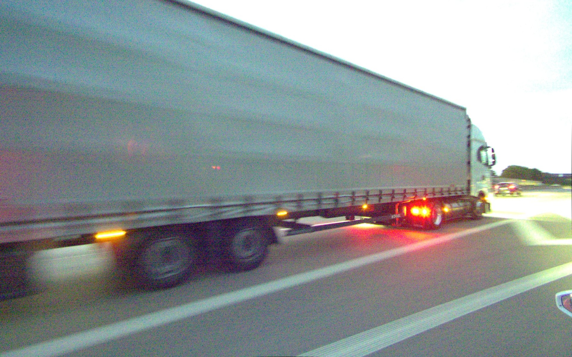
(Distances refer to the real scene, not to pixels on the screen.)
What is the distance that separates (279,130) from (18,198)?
3.54m

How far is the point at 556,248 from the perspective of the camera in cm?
644

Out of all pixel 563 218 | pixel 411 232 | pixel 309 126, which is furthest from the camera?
pixel 563 218

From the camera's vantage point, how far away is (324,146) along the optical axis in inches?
233

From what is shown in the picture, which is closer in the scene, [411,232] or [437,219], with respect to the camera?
[411,232]

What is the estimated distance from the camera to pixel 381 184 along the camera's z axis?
23.5 feet

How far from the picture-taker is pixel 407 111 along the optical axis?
802cm

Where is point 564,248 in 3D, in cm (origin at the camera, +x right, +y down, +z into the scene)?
(607, 144, 645)

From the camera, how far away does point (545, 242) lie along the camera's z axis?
23.1 ft

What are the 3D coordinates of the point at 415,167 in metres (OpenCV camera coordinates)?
(3.54, -0.35, 8.16)

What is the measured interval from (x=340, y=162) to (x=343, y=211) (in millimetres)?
1436

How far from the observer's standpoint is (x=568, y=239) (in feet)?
24.3

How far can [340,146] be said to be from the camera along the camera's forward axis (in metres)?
6.27

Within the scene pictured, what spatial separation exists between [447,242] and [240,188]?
17.4ft

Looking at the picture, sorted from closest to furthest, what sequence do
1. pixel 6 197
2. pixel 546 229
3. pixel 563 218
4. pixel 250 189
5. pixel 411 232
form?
pixel 6 197
pixel 250 189
pixel 411 232
pixel 546 229
pixel 563 218

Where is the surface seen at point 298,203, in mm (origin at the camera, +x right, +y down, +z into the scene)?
(195, 423, 5503)

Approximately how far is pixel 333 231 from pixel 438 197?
436 cm

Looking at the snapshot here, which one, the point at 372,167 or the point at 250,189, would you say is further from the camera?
the point at 372,167

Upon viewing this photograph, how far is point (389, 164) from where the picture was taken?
7.42m

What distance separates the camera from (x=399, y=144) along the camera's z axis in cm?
770

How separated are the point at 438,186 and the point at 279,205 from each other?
6162 mm

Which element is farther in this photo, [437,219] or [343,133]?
[437,219]

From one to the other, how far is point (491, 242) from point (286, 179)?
18.0 feet
